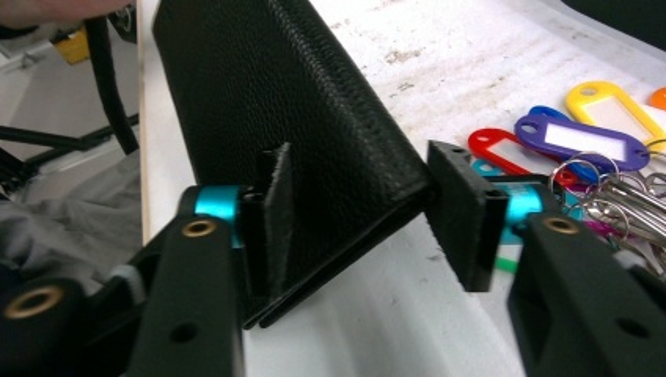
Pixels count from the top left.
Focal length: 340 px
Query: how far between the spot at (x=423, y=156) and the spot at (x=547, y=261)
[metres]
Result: Somewhere around 0.106 metres.
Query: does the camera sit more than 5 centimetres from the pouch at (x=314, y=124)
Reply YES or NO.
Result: YES
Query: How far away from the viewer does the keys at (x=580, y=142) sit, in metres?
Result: Its depth is about 0.134 metres.
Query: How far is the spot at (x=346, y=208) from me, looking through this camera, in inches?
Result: It's 3.9 inches away.
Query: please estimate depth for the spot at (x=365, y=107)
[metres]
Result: Roughly 0.106 metres from the viewpoint.
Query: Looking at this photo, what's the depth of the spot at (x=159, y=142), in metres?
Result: Its depth is about 0.227 metres.
